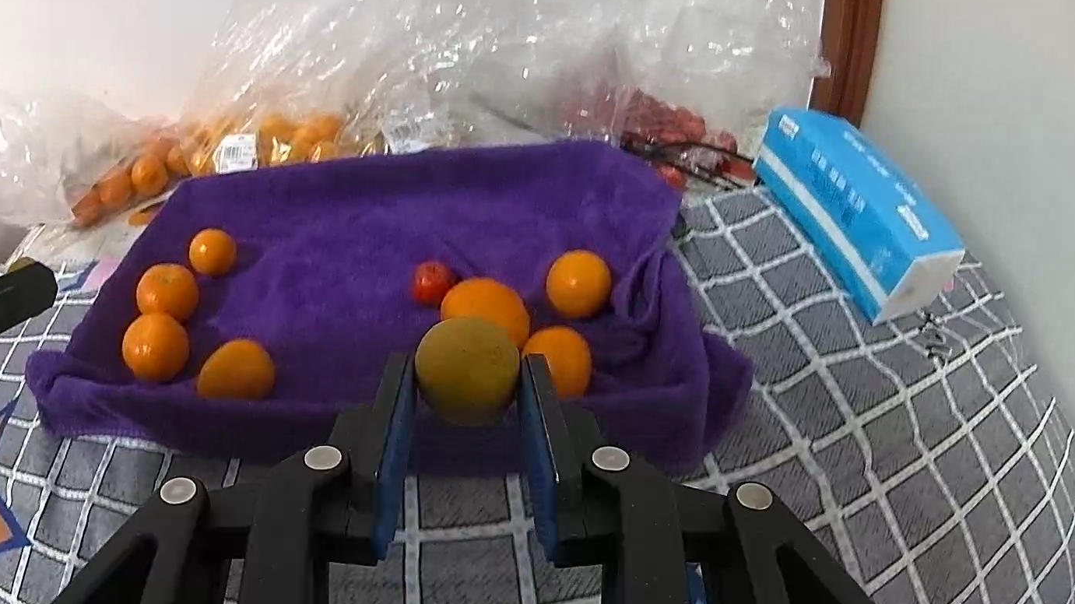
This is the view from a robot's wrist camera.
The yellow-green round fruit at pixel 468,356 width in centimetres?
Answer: 2.4cm.
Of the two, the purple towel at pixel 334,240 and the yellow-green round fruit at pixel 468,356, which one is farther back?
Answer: The purple towel.
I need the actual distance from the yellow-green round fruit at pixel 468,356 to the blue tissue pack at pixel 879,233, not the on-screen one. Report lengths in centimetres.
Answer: 24.4cm.
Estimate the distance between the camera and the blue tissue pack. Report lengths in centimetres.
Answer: 19.3cm.
